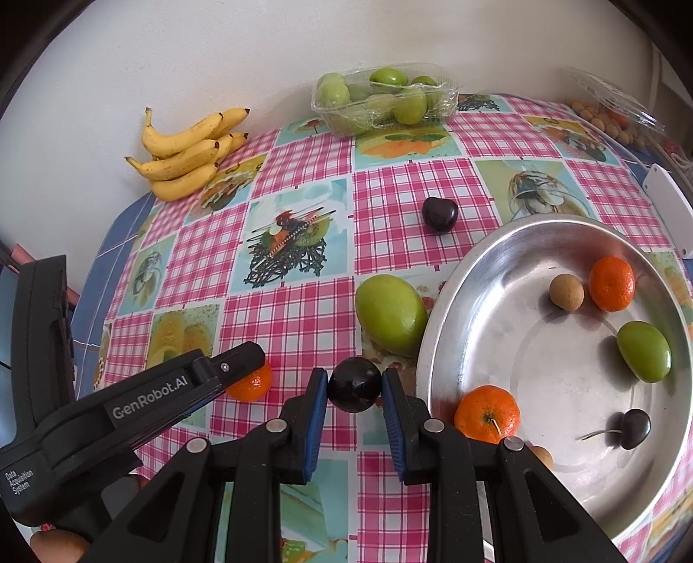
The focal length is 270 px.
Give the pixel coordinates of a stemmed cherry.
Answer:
(635, 428)

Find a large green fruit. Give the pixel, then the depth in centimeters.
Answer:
(391, 314), 14.5 centimeters

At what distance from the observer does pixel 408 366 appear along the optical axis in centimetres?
16.4

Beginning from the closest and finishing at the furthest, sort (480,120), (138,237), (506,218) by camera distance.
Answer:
(506,218)
(480,120)
(138,237)

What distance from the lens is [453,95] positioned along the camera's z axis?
0.735 feet

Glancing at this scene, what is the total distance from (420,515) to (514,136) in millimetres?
373

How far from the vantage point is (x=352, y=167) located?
256mm

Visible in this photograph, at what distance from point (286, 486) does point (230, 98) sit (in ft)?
1.70

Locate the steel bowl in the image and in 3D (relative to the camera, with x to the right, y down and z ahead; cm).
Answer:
(455,295), at (5.7, -0.6, 13.9)

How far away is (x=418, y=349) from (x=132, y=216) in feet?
2.16

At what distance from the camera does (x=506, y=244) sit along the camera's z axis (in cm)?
14.7

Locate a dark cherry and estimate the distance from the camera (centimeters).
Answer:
(354, 384), 11.2 centimeters

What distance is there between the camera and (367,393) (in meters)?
0.11

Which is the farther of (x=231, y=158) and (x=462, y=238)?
(x=231, y=158)

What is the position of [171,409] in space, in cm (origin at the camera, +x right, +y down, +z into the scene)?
(-6.3, 3.7, 7.3)

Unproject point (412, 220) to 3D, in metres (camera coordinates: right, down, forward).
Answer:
(0.051, -0.071, 0.210)

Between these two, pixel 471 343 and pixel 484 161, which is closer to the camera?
pixel 471 343

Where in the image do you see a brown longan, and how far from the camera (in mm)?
(566, 291), 131 mm

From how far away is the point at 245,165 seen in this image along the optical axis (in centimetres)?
33.6

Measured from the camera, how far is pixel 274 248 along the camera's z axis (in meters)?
0.24

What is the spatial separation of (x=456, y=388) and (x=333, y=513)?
0.11 metres

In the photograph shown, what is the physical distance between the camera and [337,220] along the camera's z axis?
231 mm
